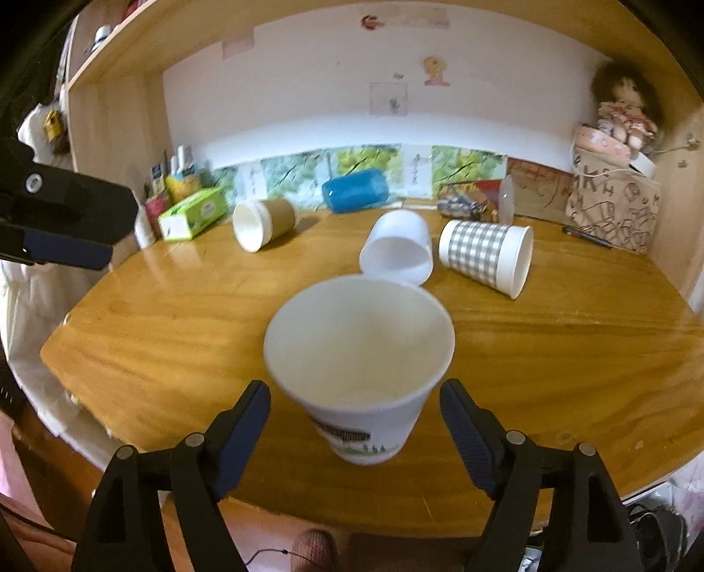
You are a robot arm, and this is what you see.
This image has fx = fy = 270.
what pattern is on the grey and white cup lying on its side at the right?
gingham check
Compute the depth of the white wall at (308,96) in camera coordinates.
40.3cm.
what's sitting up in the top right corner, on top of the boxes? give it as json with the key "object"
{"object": "doll"}
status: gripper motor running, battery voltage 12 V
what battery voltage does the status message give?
the battery voltage is 12 V.
I'd like to know the distance between the spot at (131,360) and the spot at (407,291).
27.0cm.
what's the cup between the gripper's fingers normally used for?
holding drinks
How far from the white wall at (308,96) is the printed paper cup at (359,365)?
52.9cm.
